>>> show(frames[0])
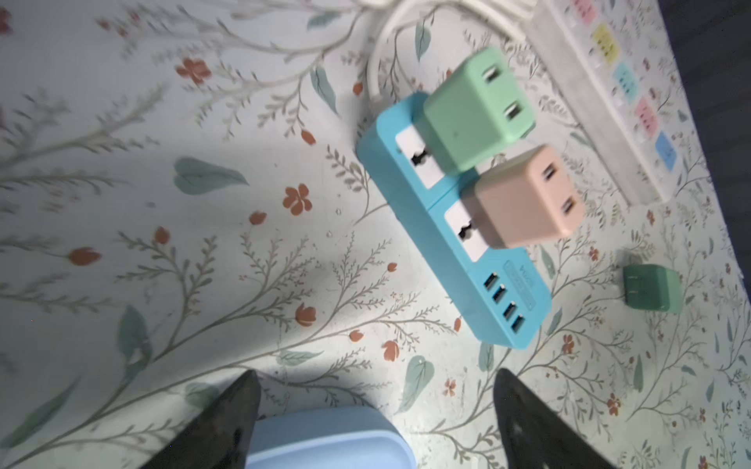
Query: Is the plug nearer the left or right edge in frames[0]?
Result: Right.
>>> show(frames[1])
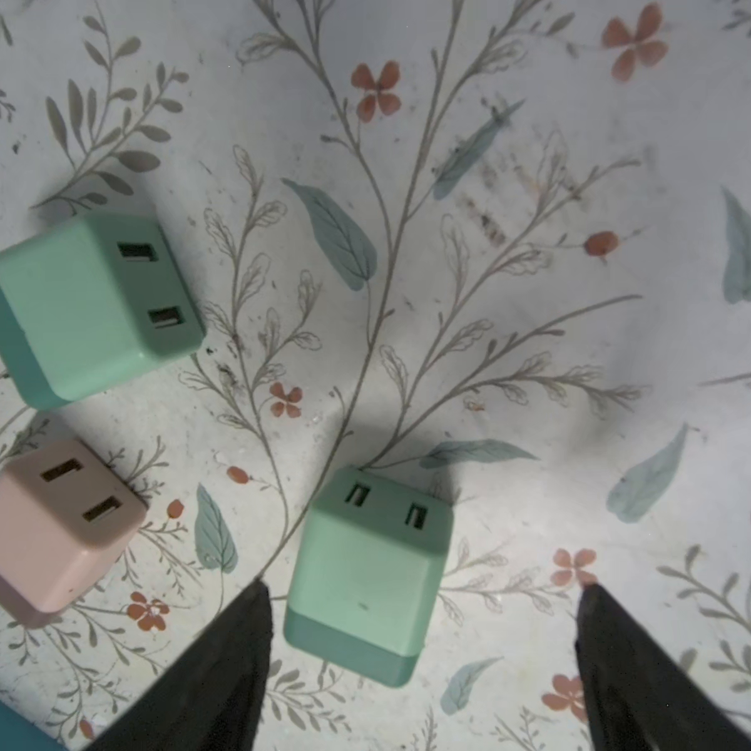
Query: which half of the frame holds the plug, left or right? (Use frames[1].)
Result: Left.
